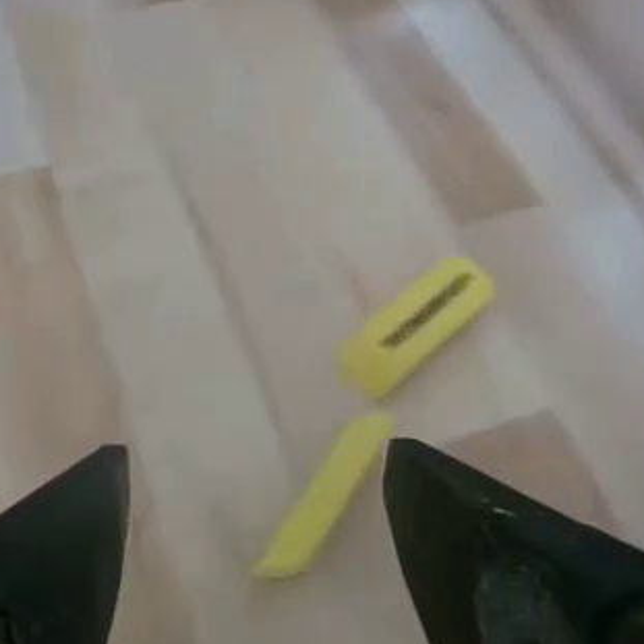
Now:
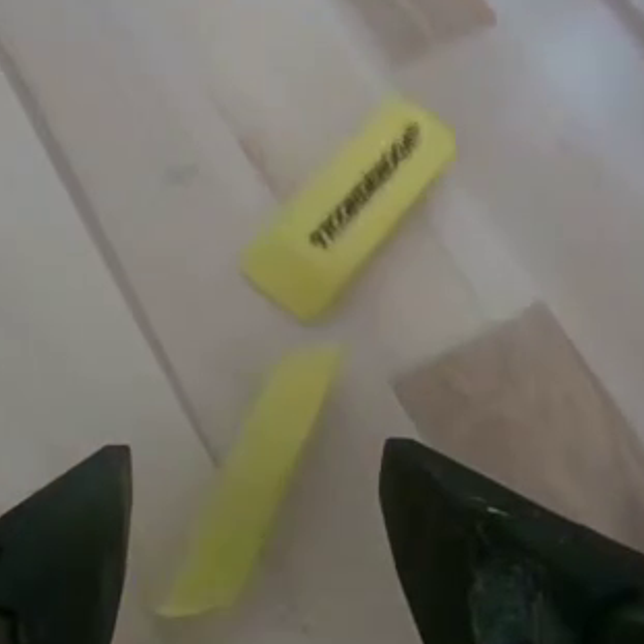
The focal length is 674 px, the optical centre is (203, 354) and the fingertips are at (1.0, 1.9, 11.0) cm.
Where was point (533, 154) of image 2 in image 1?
[557, 303]
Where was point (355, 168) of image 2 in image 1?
[419, 298]
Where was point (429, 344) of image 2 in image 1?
[461, 426]
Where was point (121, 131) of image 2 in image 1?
[263, 259]
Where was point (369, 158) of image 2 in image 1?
[430, 292]
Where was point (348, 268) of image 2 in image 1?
[408, 365]
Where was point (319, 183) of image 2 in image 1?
[393, 306]
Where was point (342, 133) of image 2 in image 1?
[414, 272]
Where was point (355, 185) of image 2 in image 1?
[418, 309]
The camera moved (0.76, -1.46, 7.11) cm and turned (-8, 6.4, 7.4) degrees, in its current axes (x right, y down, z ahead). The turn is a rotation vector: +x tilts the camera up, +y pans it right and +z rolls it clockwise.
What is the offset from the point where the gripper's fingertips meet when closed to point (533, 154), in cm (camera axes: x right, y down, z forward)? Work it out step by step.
Match in image 1: (557, 303)
Lens distortion: small
Corrected for the turn = (557, 303) rotated by (8, -6.4, -7.4) degrees = (458, 172)
Disparity in x = 458 − 533 = -75 px
Pixels from centre = 458 − 203 = 255 px
Depth = (focal length × move right − pixels from centre × move ahead) ÷ disparity = (674 × 0.76 − 255 × 7.11) ÷ (-75) = (512.24 − 1813.05) ÷ (-75) = -1300.81 ÷ (-75) = 17.3 cm
Right of the camera = (x − centre x) × depth ÷ focal length = (533 − 203) × 17.3 ÷ 674 = 8.5 cm
Down from the camera = (y − centre y) × depth ÷ focal length = (154 − 354) × 17.3 ÷ 674 = -5.1 cm
Offset = (right, down, depth) − fingertips = (8.5, -5.1, 17.3) − (1.0, 1.9, 11.0) = (7.5, -7.0, 6.3) cm
Between the fingers? no
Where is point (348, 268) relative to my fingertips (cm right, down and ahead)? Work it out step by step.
Match in image 1: (408, 365)
Lens distortion: small
Corrected for the turn = (408, 365) rotated by (8, -6.4, -7.4) degrees = (324, 250)
Disparity in x = 324 − 348 = -24 px
Pixels from centre = 324 − 203 = 121 px
Depth = (focal length × move right − pixels from centre × move ahead) ÷ disparity = (674 × 0.76 − 121 × 7.11) ÷ (-24) = (512.24 − 860.31) ÷ (-24) = -348.07 ÷ (-24) = 14.5 cm
Right of the camera = (x − centre x) × depth ÷ focal length = (348 − 203) × 14.5 ÷ 674 = 3.1 cm
Down from the camera = (y − centre y) × depth ÷ focal length = (268 − 354) × 14.5 ÷ 674 = -1.9 cm
Offset = (right, down, depth) − fingertips = (3.1, -1.9, 14.5) − (1.0, 1.9, 11.0) = (2.1, -3.8, 3.5) cm
Between the fingers? no
